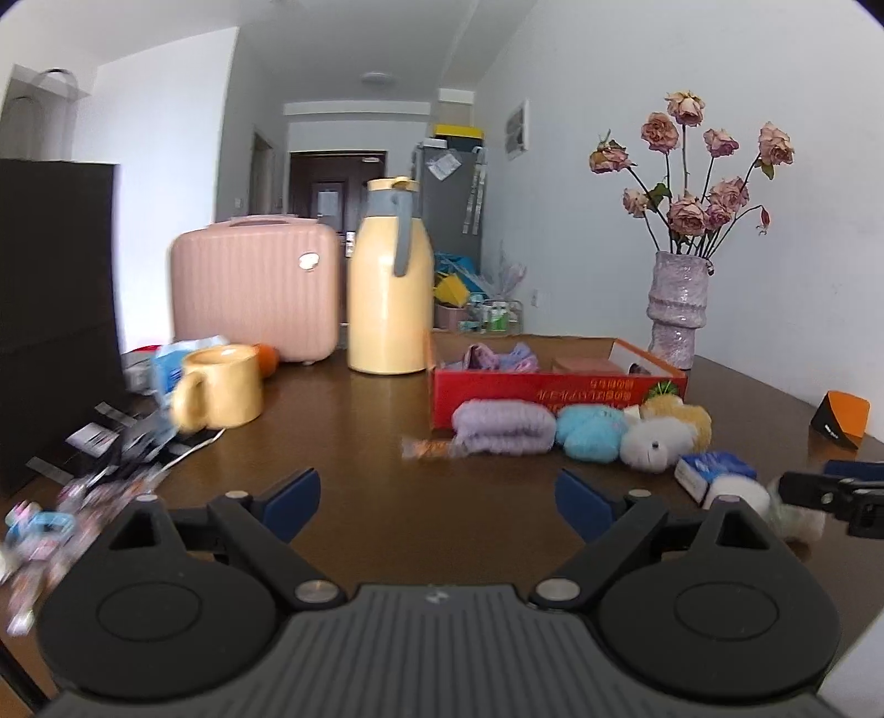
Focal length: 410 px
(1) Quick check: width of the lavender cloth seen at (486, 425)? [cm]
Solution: 5.5 cm
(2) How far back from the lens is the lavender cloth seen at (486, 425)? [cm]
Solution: 40.1 cm
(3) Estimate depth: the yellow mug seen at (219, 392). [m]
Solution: 0.407 m
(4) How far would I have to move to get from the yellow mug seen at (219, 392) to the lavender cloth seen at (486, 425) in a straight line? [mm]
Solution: 288 mm
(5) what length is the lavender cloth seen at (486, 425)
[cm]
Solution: 10.4 cm
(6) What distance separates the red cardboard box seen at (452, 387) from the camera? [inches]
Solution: 17.3 in
